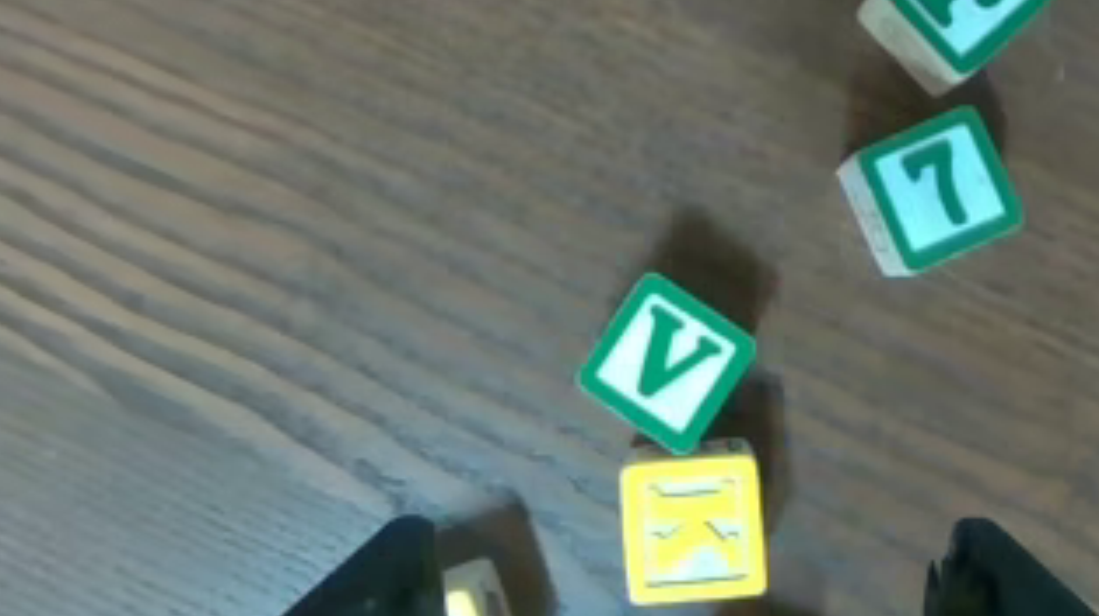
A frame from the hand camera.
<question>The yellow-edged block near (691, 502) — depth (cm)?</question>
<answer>about 25 cm</answer>
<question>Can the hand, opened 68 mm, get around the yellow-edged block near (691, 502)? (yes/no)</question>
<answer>yes</answer>
